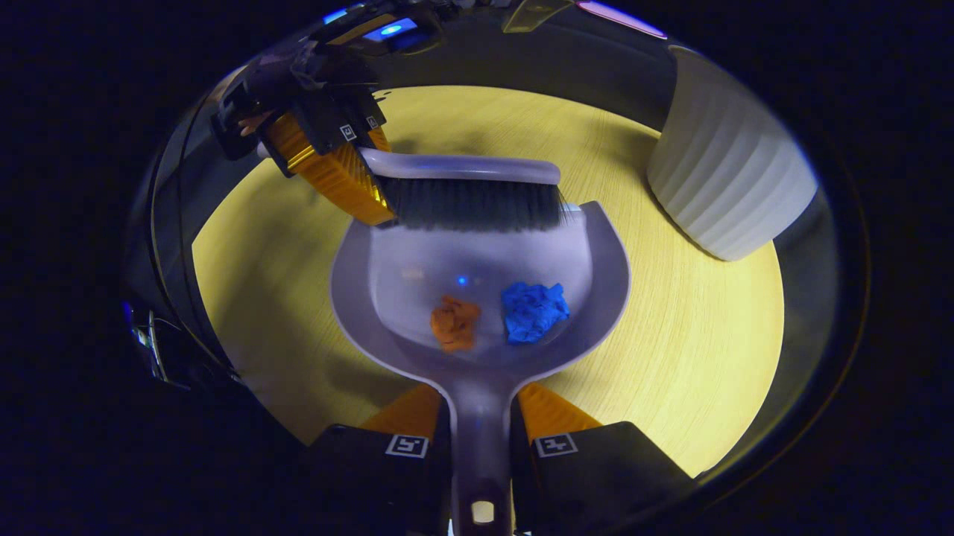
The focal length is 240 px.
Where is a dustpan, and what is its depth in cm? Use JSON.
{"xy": [350, 298], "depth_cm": 13.9}
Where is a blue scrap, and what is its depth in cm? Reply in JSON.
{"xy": [533, 309], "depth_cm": 14.0}
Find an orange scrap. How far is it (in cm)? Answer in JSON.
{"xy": [455, 322], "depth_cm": 14.4}
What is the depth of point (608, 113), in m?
0.296
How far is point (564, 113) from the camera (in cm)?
28.4
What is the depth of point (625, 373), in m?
0.127
